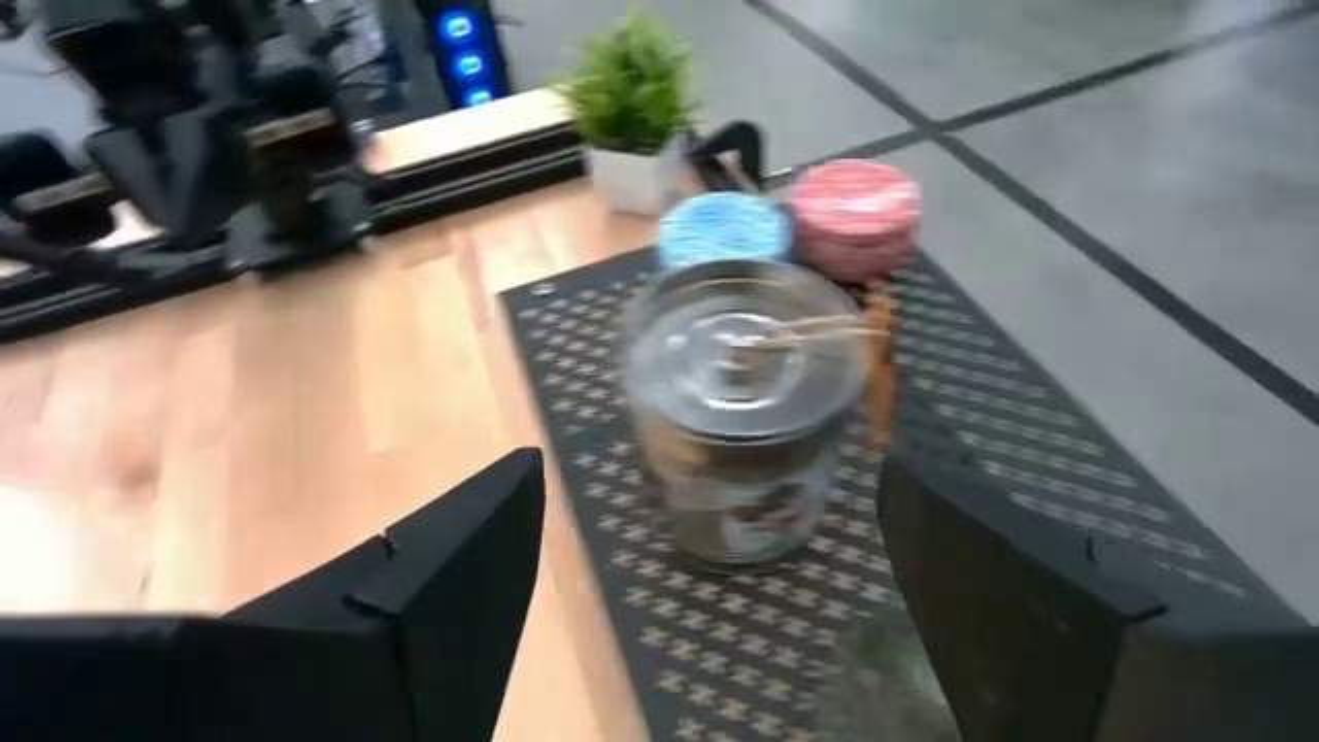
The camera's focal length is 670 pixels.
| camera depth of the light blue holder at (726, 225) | 31.6 cm. |
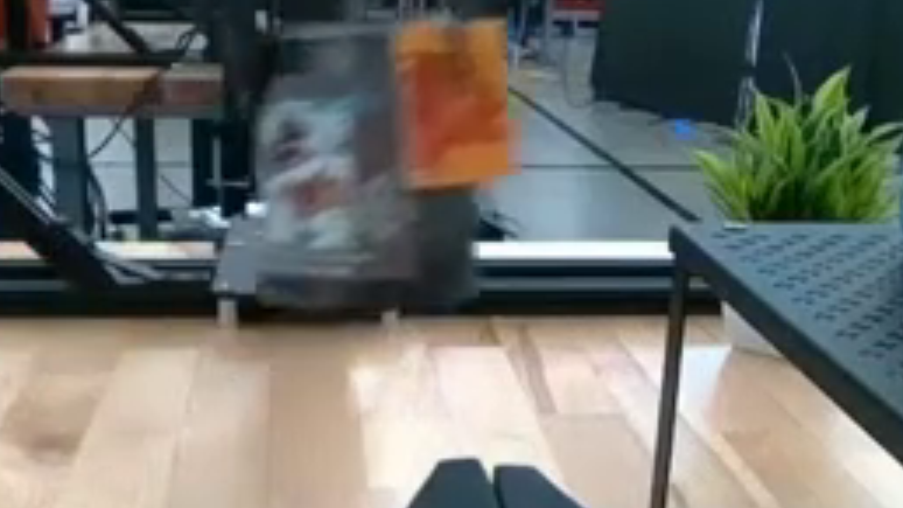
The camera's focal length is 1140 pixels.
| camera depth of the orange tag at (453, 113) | 35.6 cm. |
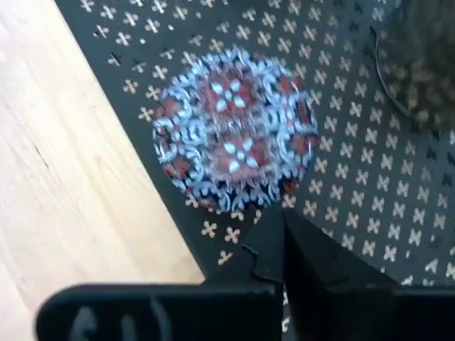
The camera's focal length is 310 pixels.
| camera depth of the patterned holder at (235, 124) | 11.1 cm. |
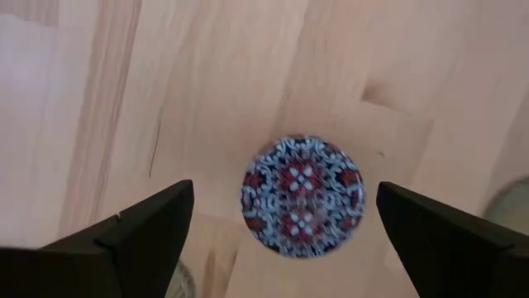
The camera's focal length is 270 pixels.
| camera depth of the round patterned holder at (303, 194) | 12.6 cm. |
